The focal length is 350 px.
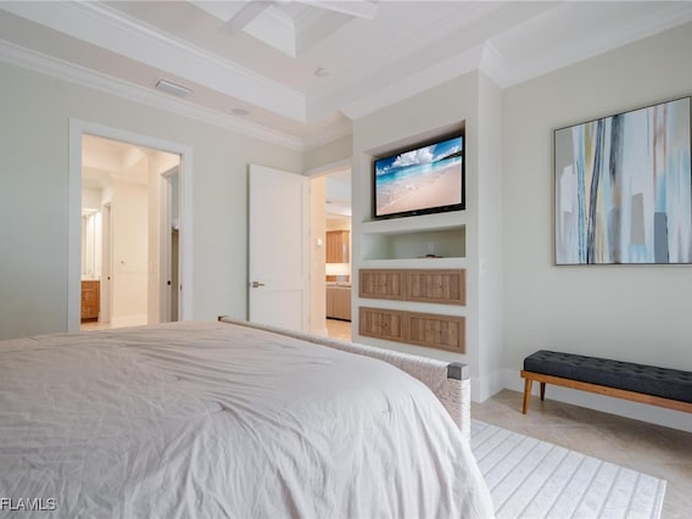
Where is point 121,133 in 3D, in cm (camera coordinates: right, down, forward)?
(-203, -115, 331)

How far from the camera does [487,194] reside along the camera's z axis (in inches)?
116

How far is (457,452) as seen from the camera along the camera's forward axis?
110cm

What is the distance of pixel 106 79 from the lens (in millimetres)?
3183

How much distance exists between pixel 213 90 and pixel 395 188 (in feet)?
6.38

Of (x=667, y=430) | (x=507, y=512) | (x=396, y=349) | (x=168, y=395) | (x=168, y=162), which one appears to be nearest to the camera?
(x=168, y=395)

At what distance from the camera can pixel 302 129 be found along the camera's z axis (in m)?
4.33

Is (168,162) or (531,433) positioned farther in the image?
(168,162)

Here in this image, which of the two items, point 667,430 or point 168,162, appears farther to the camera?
point 168,162

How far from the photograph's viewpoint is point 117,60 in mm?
2912

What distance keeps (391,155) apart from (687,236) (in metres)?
2.49

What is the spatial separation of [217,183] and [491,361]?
3.32 m

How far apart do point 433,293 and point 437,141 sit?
4.57ft

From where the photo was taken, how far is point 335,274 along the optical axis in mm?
9875

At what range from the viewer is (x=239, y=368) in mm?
1214

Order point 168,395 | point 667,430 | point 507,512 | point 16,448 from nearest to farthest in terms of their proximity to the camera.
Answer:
point 16,448, point 168,395, point 507,512, point 667,430

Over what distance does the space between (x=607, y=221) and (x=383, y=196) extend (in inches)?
76.0

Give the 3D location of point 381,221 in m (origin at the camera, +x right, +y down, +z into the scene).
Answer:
(0.37, -0.39, 3.55)

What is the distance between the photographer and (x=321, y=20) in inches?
115

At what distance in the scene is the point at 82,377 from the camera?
3.73 ft

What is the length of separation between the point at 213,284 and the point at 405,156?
2428mm

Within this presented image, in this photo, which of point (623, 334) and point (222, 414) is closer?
point (222, 414)

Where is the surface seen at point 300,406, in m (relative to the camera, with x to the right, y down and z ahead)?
(-0.12, 0.38, 0.93)
